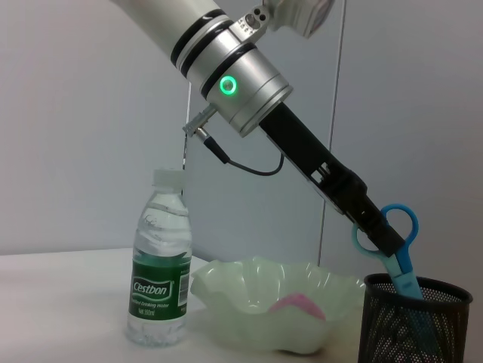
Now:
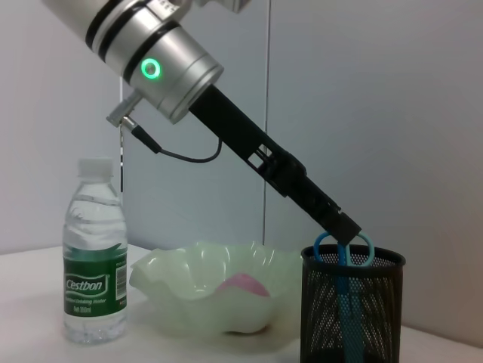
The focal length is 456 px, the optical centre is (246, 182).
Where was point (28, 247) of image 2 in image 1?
[93, 246]
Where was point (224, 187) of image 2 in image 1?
[283, 205]
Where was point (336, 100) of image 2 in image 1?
[406, 128]
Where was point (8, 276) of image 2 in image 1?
[75, 272]
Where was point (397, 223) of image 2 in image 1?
[463, 258]
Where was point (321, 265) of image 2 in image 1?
[385, 294]
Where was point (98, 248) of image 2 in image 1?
[166, 255]
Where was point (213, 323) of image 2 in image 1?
[268, 339]
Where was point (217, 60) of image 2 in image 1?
[288, 80]
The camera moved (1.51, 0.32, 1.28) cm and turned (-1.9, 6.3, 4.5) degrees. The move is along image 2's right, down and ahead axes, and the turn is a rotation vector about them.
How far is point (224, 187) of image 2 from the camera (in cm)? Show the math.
Same point in image 1: (283, 205)
Lens distortion: small
Corrected for the turn = (283, 205) rotated by (1.9, -6.3, -4.5) degrees = (234, 189)
Disparity in x = 234 - 224 = 10 px
Pixels from centre = 234 - 246 = -12 px
Depth = (focal length * move right - pixels from centre * move ahead) / disparity = (456 * 1.51 - (-12) * 1.28) / 10 = (688.56 - (-15.36)) / 10 = 703.92 / 10 = 70.4 cm
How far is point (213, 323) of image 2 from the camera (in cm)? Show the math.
Same point in image 1: (268, 339)
Lens distortion: small
Corrected for the turn = (268, 339) rotated by (1.9, -6.3, -4.5) degrees = (229, 322)
Disparity in x = 229 - 213 = 16 px
Pixels from centre = 229 - 246 = -17 px
Depth = (focal length * move right - pixels from centre * move ahead) / disparity = (456 * 1.51 - (-17) * 1.28) / 16 = (688.56 - (-21.76)) / 16 = 710.32 / 16 = 44.4 cm
